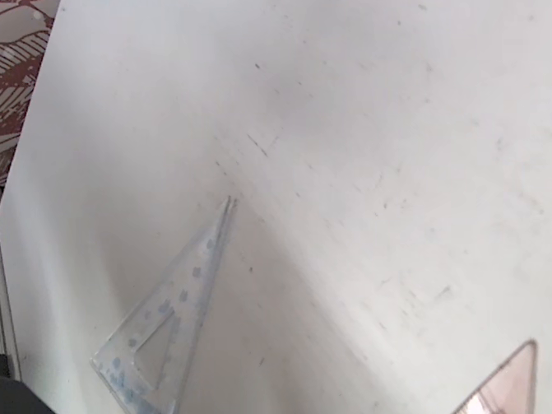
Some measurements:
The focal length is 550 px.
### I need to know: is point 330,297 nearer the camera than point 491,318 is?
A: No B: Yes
A

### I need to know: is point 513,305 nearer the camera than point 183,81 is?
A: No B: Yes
B

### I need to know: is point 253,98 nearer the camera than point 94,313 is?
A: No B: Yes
B

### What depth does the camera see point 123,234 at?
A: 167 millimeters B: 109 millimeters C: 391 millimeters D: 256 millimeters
D

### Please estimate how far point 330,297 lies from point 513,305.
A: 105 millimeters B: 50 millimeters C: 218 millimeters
B

